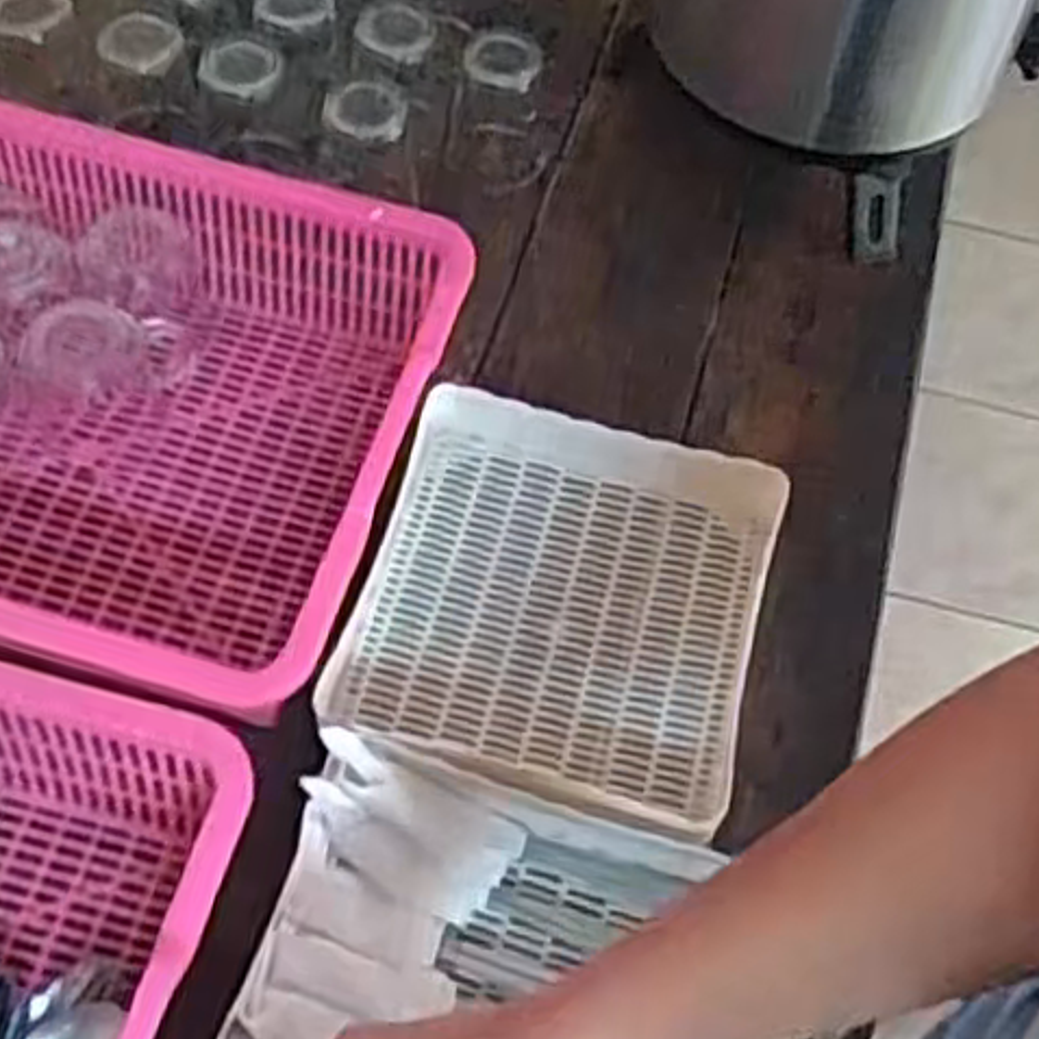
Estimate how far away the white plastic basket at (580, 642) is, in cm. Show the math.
Endpoints: (326, 660), (735, 772)
Real span ~ 23.1 cm
Span in the image = sqrt((735 - 326)**2 + (772 - 660)**2) = 424 px
Focal length ~ 1420 px
Distance from the camera = focal length * real span / span in the image = 1420 * 23.1 / 424 = 77.4 cm
